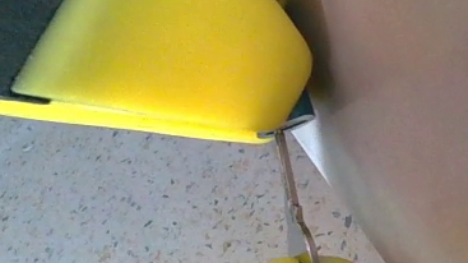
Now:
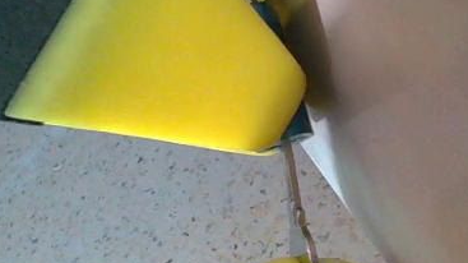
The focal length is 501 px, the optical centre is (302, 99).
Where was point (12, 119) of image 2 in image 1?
moved
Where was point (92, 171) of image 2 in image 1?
[64, 149]
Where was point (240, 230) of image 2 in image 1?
[219, 189]
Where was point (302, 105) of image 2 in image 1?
moved
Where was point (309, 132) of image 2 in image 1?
moved
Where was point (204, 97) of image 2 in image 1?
moved
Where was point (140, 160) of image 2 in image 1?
[115, 135]
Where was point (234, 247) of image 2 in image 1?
[213, 204]
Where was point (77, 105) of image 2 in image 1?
moved
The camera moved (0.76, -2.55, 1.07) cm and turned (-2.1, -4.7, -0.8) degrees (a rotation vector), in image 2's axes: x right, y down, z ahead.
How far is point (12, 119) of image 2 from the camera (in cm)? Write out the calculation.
In image 1: it moved, so can't triangulate
Depth ≈ 6.4 cm
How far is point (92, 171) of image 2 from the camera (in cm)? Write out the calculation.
In image 1: (64, 149)
Lens distortion: small
Corrected for the turn = (64, 149) rotated by (2.1, 4.7, 0.8) degrees = (113, 126)
Parallax in y = 126 − 171 = -45 px
Pixels from centre = 126 − 99 = 27 px
Depth = (focal length × move down − pixels from centre × move ahead) / parallax = (501 × (-2.55) − 27 × 1.07) / (-45) = (-1277.55 − 28.89) / (-45) = -1306.44 / (-45) = 29.0 cm
